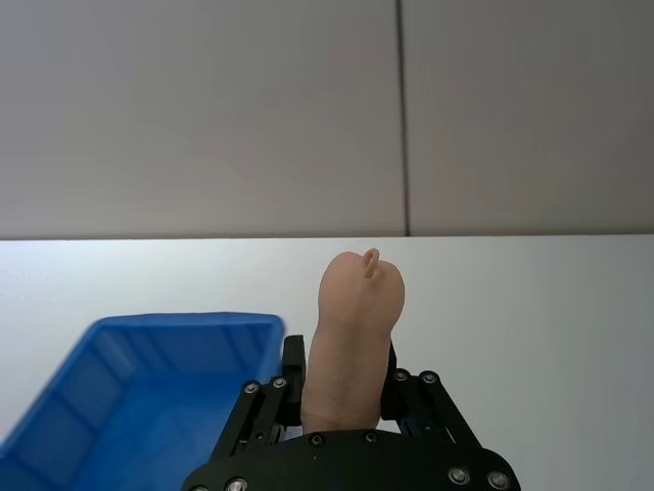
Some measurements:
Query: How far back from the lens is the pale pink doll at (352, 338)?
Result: 13.6 cm
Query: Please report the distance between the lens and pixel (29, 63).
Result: 46.6 cm
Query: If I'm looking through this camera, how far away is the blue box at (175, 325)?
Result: 34.2 cm
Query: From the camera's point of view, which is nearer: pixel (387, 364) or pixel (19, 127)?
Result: pixel (387, 364)
